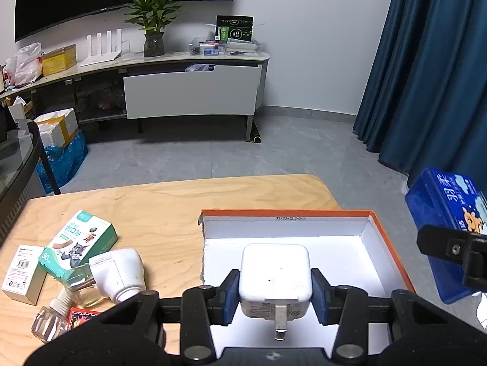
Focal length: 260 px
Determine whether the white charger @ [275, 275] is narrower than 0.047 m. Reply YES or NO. YES
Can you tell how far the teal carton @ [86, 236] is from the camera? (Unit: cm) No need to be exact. 26
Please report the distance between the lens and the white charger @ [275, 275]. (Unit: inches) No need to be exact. 5
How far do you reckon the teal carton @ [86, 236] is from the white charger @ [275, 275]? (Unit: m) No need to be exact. 0.26
